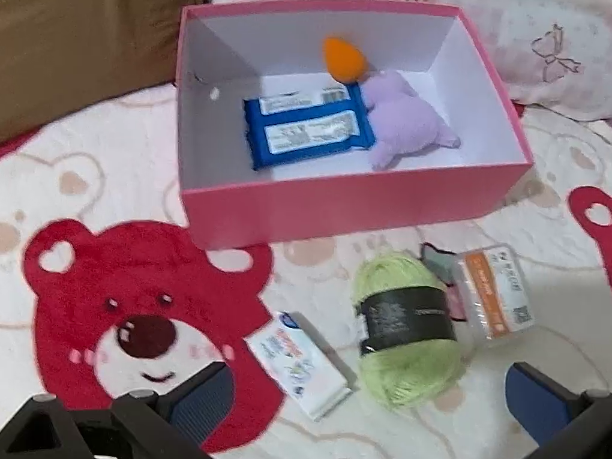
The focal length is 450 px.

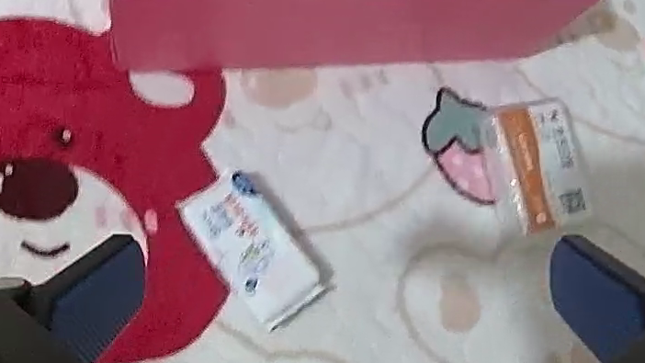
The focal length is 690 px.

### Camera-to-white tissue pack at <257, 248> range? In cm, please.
approx. 36.5 centimeters

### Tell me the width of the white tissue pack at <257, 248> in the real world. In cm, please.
approx. 4.7 centimeters

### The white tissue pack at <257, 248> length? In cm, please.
approx. 8.3 centimeters

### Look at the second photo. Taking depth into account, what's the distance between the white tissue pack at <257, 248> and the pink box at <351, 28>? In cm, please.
approx. 13.2 centimeters

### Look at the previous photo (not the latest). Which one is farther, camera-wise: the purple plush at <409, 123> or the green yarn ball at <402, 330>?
the purple plush

